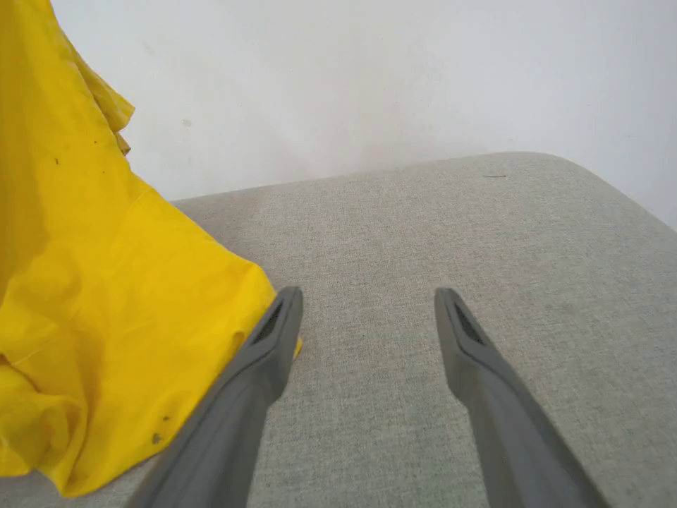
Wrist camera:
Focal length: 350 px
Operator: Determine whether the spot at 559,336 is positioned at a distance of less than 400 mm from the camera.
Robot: Yes
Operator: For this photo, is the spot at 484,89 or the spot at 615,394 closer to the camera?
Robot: spot at 615,394
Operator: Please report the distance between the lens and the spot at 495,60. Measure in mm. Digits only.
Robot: 409
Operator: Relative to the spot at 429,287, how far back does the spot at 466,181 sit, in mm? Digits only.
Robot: 114
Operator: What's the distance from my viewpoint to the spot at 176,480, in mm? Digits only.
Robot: 56
